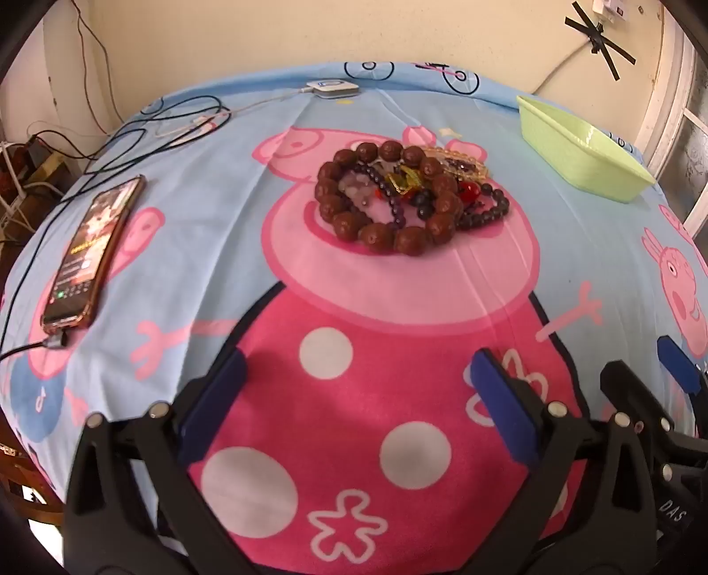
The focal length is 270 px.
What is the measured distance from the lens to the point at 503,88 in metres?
0.349

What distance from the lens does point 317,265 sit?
0.142 metres

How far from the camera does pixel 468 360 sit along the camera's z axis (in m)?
0.112

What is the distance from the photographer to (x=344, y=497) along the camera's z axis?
79mm

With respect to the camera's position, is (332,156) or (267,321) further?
(332,156)

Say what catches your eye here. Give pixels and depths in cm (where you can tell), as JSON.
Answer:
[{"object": "cartoon-print cloth", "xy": [199, 212], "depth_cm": 16.8}, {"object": "phone", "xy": [95, 248]}]

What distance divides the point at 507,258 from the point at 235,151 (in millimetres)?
250

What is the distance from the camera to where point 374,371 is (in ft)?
0.363

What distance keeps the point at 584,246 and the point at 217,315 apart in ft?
0.830

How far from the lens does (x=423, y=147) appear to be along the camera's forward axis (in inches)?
8.33

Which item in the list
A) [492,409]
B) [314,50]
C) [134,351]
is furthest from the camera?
[314,50]

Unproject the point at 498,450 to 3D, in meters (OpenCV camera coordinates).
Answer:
(0.059, 0.072, 0.087)

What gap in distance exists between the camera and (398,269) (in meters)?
0.141

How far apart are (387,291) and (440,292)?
0.027 meters

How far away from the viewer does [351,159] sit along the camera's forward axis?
6.96 inches

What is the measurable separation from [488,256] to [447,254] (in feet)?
0.087

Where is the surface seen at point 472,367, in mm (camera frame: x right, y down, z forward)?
(50, 38, 107)
